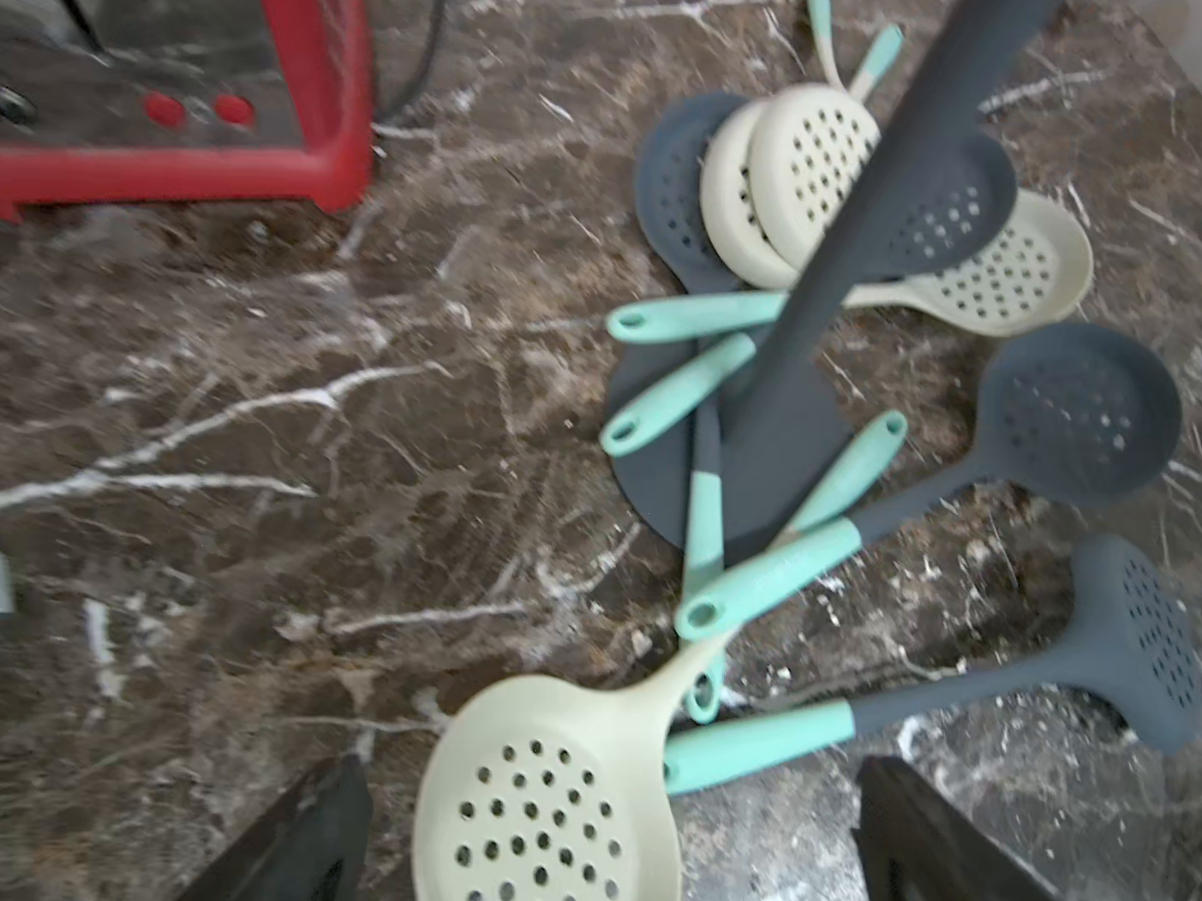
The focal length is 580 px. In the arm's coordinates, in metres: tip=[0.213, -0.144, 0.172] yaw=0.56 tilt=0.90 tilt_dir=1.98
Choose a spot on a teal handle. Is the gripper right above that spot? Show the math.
Teal handle: pixel (720, 752)
Where the gripper would land: (539, 749)
Gap right in the picture ≈ 0.078 m
Gap up in the picture ≈ -0.002 m
Picture right, in the arm's axes = (cos(yaw), sin(yaw)) = (cos(0.56), sin(0.56)) = (0.847, 0.531)
Picture up, in the arm's axes = (-sin(yaw), cos(yaw)) = (-0.531, 0.847)
Move = gap right × picture right + gap up × picture up = 0.078 × (0.847, 0.531) + (-0.002) × (-0.531, 0.847) = (0.067, 0.040) m
Target = tip + move = (0.213, -0.144) + (0.067, 0.040) = (0.280, -0.104) m
Length of the move = √(0.067² + 0.040²) = 0.078 m
Lined up (within 0.02 m)? 0.078 ≥ 0.02, so no
